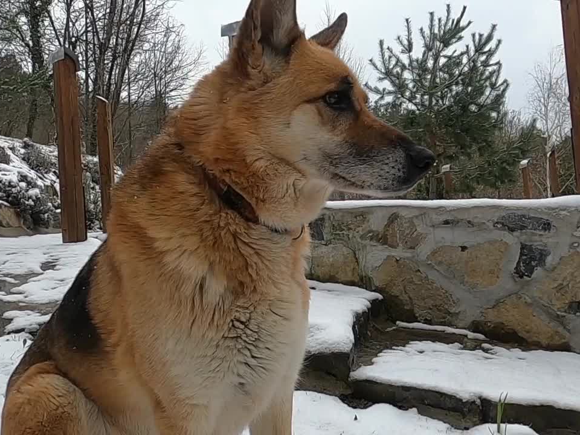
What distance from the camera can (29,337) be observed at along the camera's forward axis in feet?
10.4

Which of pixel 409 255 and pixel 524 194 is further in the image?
pixel 524 194

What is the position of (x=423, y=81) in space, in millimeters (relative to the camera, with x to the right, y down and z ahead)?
(2805, -2859, 10374)

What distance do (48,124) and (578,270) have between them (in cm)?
1600

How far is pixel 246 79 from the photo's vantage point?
1612 millimetres

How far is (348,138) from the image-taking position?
164 centimetres

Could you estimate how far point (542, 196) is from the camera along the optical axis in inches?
604

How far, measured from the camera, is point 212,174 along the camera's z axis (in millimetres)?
1542

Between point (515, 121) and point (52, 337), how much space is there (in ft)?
41.5

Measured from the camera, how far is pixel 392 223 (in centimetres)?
384

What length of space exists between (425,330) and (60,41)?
48.3ft

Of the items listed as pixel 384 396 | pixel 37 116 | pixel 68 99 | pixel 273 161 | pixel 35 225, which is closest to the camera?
pixel 273 161

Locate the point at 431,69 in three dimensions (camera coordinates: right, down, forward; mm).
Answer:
(3001, -3145, 10440)

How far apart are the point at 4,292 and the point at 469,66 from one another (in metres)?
9.50

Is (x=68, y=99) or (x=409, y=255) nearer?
(x=409, y=255)

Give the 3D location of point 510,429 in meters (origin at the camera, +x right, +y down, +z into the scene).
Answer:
(0.97, 0.94, 2.18)

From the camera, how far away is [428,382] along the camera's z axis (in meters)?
2.58

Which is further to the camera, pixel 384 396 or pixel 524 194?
pixel 524 194

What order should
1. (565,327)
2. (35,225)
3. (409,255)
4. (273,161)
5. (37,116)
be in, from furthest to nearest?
(37,116) → (35,225) → (409,255) → (565,327) → (273,161)

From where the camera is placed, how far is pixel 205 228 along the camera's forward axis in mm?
1504

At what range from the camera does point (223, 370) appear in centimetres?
139

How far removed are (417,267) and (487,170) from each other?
25.9 feet

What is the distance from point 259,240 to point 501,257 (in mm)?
2446
